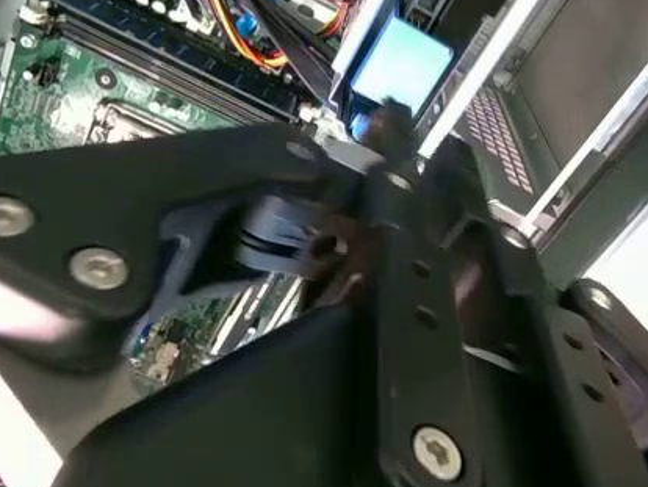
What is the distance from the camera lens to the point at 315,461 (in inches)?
2.71

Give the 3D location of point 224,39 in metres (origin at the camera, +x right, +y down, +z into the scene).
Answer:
(-0.052, -0.107, 0.322)

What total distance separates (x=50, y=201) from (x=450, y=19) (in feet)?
0.45

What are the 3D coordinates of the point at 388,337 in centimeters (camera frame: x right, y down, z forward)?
(0.8, 1.2, 7.9)

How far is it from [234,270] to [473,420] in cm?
5.2

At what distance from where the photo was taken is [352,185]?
0.12 meters

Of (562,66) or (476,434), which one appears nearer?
(476,434)

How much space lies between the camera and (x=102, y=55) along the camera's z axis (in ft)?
1.10

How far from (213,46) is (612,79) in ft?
0.65

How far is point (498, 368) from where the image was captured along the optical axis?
0.312ft

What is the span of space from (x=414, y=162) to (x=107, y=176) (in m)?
0.07

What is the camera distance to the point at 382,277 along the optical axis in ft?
0.29

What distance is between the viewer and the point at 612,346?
110 mm

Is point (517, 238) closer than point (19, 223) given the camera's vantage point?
No

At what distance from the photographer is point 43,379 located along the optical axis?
0.234 feet

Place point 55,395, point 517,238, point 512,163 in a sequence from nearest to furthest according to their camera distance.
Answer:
1. point 55,395
2. point 517,238
3. point 512,163

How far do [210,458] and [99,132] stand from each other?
33.4 centimetres

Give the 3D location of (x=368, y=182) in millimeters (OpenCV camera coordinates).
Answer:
(9, -12, 119)

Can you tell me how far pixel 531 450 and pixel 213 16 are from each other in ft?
0.79

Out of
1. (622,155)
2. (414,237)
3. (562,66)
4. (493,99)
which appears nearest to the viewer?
(414,237)

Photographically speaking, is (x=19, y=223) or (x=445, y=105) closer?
(x=19, y=223)

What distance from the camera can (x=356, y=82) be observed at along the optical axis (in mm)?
192

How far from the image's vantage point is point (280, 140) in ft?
0.38
